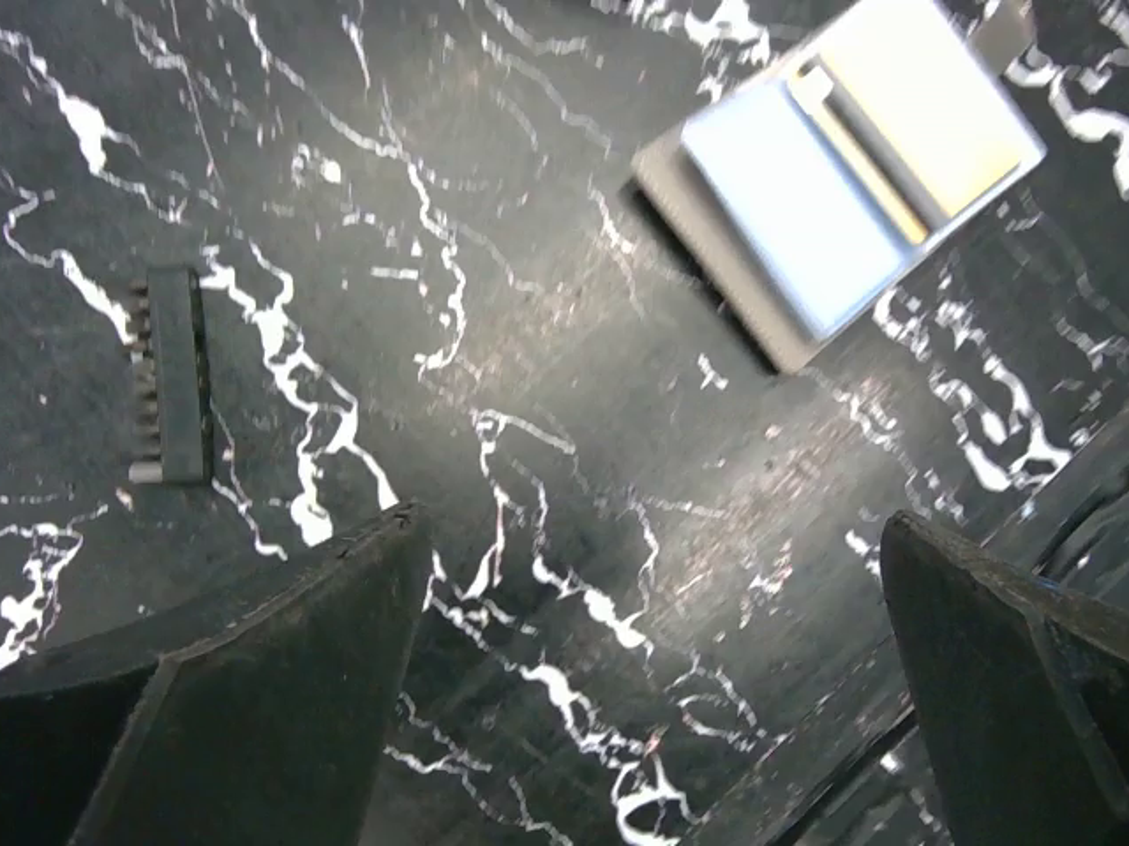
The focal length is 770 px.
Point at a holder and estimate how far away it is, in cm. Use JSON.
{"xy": [708, 256], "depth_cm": 30.0}
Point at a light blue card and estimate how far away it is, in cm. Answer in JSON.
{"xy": [796, 203], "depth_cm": 29.9}
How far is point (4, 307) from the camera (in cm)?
26.4
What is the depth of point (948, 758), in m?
0.12
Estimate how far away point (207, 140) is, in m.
0.28
